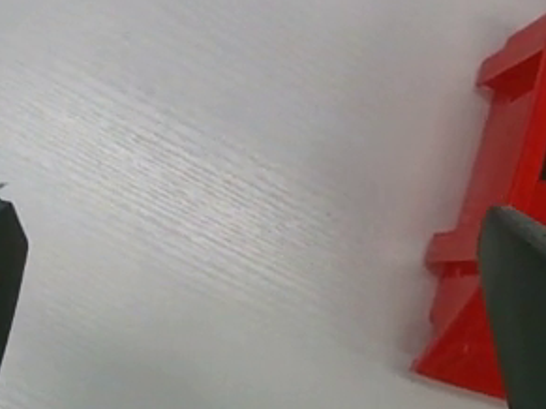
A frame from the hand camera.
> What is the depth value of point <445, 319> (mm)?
359 mm
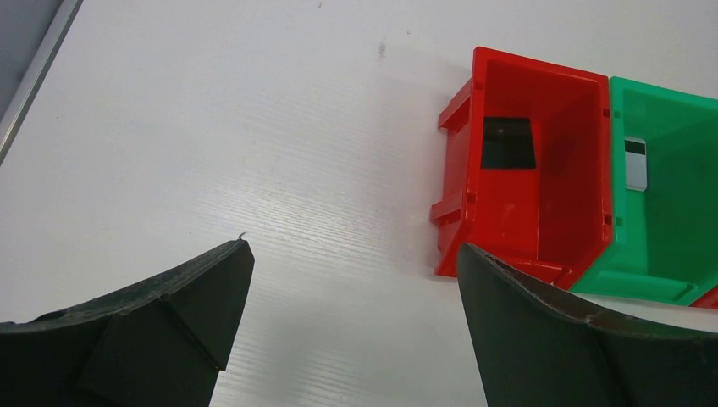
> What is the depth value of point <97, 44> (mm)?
310 mm
